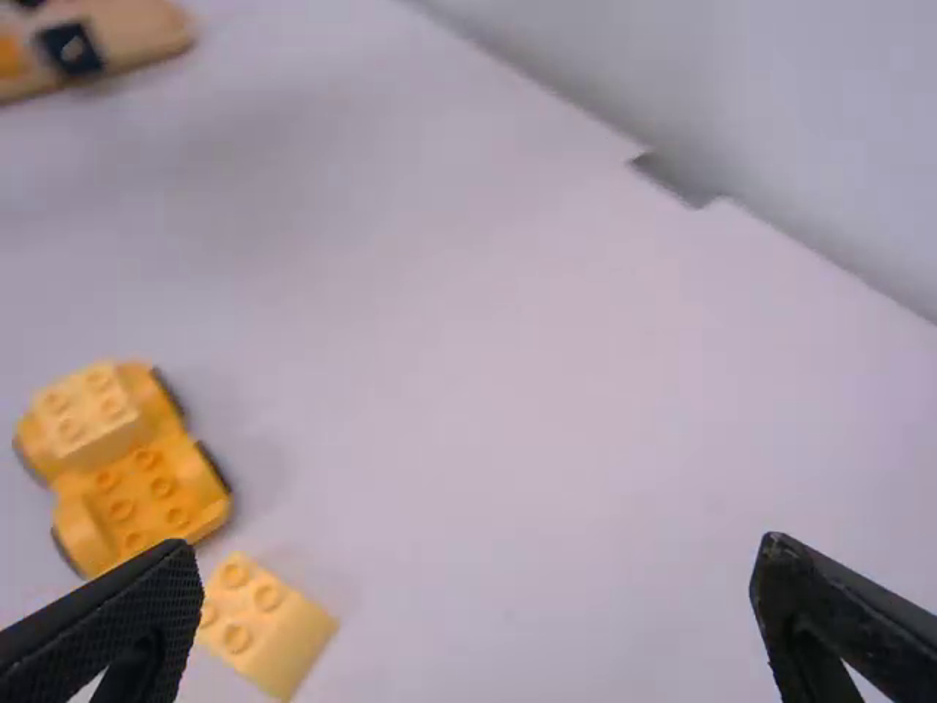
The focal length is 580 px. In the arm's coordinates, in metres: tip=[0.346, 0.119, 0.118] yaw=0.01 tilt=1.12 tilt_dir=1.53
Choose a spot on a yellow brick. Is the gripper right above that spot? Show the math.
Yellow brick: pixel (258, 626)
Going straight down, the gripper lands at: (439, 701)
Gap right in the picture ≈ -0.067 m
Gap up in the picture ≈ 0.020 m
Picture right, in the arm's axes = (cos(yaw), sin(yaw)) = (cos(0.01), sin(0.01)) = (1.000, 0.010)
Picture up, in the arm's axes = (-sin(yaw), cos(yaw)) = (-0.010, 1.000)
Move = gap right × picture right + gap up × picture up = -0.067 × (1.000, 0.010) + 0.020 × (-0.010, 1.000) = (-0.067, 0.019) m
New position = tip + move = (0.346, 0.119) + (-0.067, 0.019) = (0.279, 0.138) m
Length of the move = √((-0.067)² + 0.019²) = 0.070 m
Lined up (within 0.02 m)? 0.070 ≥ 0.02, so no
